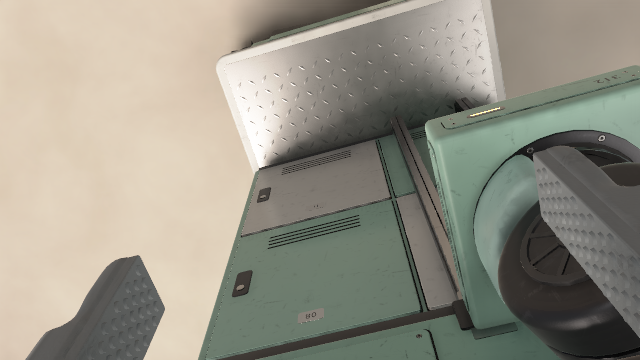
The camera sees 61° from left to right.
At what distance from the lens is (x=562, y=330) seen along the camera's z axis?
0.922ft

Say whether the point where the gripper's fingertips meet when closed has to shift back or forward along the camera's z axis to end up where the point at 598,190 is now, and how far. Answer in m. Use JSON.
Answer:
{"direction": "back", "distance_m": 0.037}

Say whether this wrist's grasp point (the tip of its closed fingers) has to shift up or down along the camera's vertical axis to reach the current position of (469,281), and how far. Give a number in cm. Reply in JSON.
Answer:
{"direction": "down", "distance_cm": 6.7}

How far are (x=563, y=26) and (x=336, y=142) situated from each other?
1.953ft

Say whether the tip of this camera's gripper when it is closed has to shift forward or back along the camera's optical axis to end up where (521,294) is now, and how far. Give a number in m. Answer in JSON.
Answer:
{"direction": "forward", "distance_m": 0.158}

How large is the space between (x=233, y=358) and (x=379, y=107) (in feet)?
2.453

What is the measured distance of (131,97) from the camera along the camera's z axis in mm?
1322

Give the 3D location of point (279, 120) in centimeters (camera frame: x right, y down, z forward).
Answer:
(-8.8, -12.9, 117.6)

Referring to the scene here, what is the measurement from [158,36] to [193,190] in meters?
0.397

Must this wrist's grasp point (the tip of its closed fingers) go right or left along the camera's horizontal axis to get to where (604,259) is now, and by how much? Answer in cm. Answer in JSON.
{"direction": "right", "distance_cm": 5.2}

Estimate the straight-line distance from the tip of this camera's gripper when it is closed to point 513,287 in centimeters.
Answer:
20.5

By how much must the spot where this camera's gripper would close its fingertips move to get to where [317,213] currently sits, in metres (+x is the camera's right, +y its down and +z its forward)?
(-0.009, 0.040, 0.748)

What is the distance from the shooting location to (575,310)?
274 millimetres

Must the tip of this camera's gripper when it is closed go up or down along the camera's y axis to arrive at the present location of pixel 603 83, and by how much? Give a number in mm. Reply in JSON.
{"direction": "up", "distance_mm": 86}

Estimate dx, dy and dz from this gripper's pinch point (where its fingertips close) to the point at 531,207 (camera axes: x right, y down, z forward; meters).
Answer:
(0.136, 0.003, 0.207)

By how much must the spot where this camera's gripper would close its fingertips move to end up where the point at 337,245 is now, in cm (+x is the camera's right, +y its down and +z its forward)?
(2.1, 7.9, 63.3)

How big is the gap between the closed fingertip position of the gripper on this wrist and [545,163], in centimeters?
5.8

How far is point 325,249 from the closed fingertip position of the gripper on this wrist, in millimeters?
638

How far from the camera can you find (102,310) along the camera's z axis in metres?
0.130

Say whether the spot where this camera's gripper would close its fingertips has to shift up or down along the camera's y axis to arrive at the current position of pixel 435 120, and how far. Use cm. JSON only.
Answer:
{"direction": "up", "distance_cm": 6.3}
